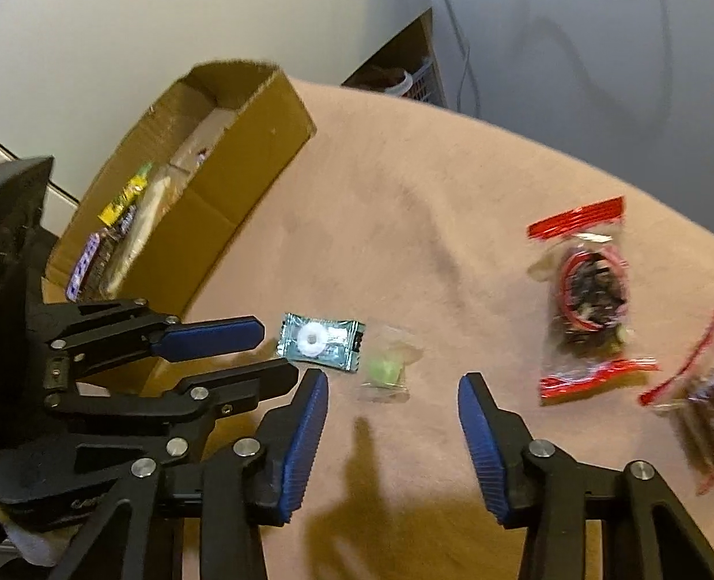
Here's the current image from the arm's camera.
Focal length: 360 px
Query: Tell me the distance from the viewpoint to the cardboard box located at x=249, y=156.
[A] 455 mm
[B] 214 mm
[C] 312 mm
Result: B
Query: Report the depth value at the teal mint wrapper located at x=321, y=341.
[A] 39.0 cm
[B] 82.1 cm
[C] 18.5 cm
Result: C
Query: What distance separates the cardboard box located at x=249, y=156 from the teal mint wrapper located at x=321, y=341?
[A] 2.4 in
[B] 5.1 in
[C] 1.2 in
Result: B
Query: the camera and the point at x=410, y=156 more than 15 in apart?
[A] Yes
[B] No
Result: B
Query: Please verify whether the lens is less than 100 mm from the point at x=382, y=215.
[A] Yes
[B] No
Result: B
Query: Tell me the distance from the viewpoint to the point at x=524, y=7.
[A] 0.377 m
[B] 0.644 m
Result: A
